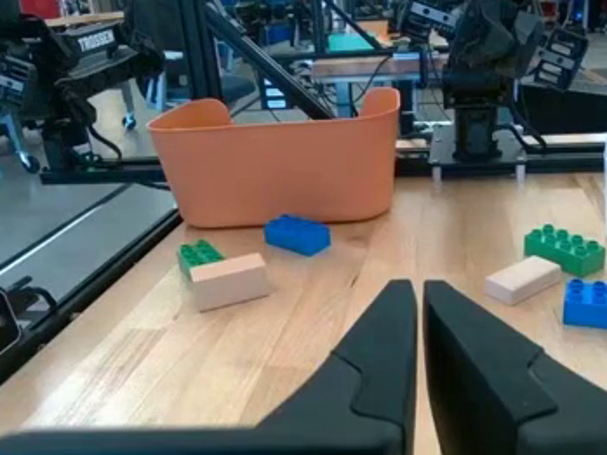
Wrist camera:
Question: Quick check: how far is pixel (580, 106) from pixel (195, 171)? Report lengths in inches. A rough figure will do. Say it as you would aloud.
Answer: Eighty-eight inches

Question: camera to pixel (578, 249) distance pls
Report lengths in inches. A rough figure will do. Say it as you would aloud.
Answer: Eighteen inches

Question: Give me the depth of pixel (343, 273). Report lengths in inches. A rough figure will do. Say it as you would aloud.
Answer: Twenty inches

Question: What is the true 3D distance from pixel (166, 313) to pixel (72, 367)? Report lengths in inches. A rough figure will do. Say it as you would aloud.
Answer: Three inches

